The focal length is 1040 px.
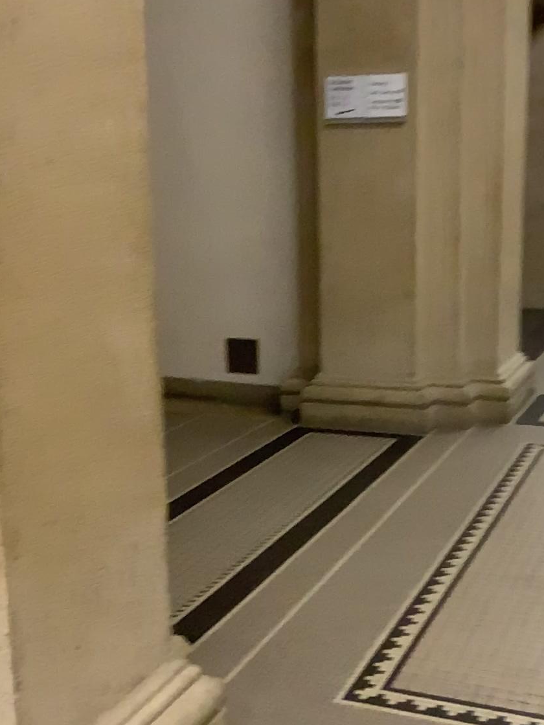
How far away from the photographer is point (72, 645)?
79.3 inches

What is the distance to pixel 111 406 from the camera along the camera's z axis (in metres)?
2.11

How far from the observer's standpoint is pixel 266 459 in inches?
197

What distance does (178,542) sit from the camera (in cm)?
389

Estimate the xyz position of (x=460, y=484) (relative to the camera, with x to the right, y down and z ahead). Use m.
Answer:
(0.82, 0.53, 4.47)

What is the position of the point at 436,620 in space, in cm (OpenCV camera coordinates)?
(50, 79, 313)

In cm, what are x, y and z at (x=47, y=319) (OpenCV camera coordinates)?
(-40, -8, 189)

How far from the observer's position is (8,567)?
1.85 metres

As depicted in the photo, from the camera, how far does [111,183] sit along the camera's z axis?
205 centimetres

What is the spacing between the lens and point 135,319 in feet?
7.04

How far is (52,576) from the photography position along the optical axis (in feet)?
6.38

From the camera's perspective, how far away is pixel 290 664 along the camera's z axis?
9.47 ft
